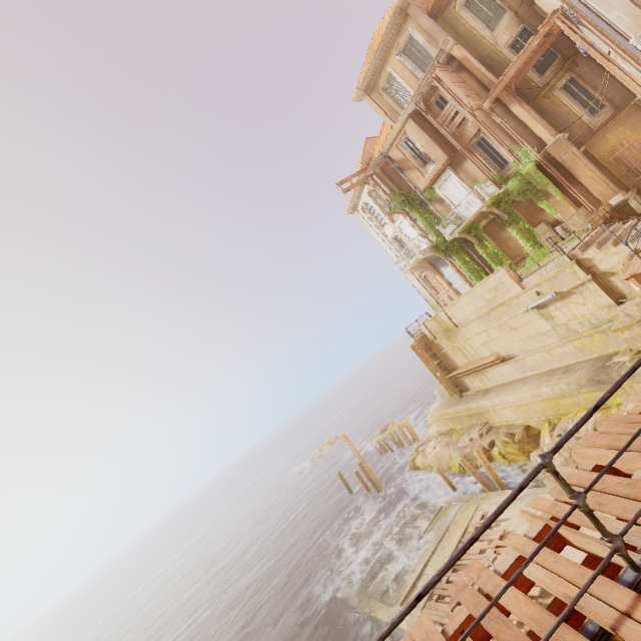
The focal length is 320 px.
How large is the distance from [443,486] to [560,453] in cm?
926

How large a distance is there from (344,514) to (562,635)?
31.6 metres

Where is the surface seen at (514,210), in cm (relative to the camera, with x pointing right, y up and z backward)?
(1174, 665, -1942)

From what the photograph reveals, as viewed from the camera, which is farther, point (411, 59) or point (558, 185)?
point (411, 59)

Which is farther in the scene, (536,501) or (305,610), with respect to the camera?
(305,610)

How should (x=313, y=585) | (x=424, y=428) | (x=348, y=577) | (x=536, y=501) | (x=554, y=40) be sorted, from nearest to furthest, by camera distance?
(x=536, y=501) < (x=554, y=40) < (x=348, y=577) < (x=313, y=585) < (x=424, y=428)

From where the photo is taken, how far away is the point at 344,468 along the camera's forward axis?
1730 inches

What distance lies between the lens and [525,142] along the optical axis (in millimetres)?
17531

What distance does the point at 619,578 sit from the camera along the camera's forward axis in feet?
7.73

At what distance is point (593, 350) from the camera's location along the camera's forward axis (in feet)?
47.2

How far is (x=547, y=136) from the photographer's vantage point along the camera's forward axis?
1683cm

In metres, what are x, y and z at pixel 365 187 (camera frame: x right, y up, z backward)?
(3.77, 11.22, -27.09)

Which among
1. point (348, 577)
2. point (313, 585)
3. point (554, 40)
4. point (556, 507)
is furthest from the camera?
point (313, 585)

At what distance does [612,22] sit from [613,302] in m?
10.3

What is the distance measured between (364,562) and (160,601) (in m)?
49.2

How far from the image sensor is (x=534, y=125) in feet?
55.8

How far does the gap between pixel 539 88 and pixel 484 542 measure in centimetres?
2286

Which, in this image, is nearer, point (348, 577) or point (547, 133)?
point (547, 133)

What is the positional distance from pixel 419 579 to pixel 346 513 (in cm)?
1658

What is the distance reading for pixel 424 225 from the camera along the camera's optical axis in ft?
78.3

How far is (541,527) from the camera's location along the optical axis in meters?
3.17

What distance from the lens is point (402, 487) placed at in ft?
86.2

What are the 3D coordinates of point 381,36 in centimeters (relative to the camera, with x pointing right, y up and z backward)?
(380, 1779, -2008)
